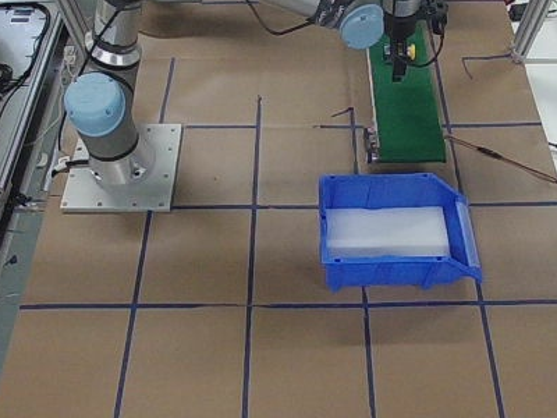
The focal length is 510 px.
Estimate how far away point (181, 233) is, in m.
1.15
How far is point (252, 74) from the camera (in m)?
1.39
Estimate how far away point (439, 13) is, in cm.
105.6
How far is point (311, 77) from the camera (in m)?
1.39
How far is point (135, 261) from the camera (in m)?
1.12
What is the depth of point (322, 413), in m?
0.96
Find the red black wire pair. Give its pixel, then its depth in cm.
(492, 155), 124.7 cm
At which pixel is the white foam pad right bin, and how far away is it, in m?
(352, 231), 1.114 m
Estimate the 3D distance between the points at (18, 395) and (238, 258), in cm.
49.4
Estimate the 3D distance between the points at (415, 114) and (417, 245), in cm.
33.4
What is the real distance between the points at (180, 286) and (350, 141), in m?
0.54
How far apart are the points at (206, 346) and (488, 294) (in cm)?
58.7
